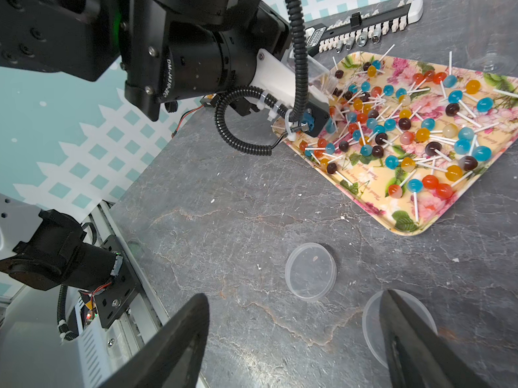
If the tray at x=401, y=222 were pushed sideways toward the image's nearest edge, would it go right or left?
Options: right | left
Answer:
right
In this frame rotated by 180 degrees, is the loose lid at x=310, y=272 to the left or right of the candies at x=404, y=137?
Options: right | left
Answer:
right
If you trim the photo inward from its right edge, which gets cut off first, the loose lid at x=310, y=272 or the candies at x=404, y=137?
Options: the loose lid | the candies
Answer:
the candies
